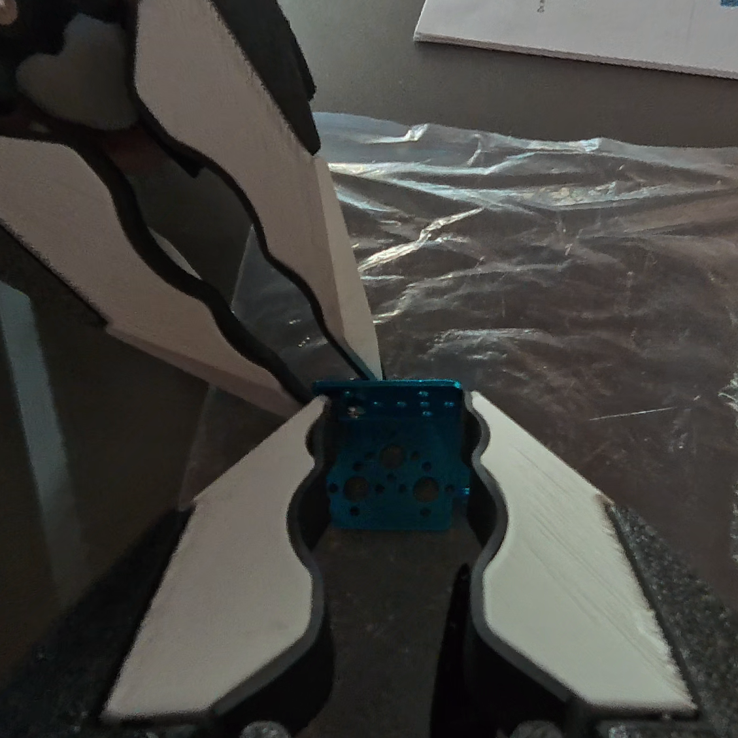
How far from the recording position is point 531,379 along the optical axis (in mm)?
166

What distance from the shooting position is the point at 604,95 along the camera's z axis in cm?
20.6

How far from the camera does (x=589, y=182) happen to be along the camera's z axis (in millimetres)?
192

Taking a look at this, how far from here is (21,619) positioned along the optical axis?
0.160 m

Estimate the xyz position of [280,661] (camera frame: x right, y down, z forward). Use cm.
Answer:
(-1.1, 3.8, 6.3)

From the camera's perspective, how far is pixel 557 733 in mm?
52

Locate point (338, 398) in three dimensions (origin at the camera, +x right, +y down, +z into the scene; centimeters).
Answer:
(-0.8, 1.0, 14.9)

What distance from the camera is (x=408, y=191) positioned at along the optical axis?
0.202 metres

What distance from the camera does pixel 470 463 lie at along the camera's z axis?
127 mm

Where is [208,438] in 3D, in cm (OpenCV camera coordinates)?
(-5.2, 2.5, 17.5)

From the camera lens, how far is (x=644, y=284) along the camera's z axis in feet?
0.568

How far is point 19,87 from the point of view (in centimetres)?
14.1
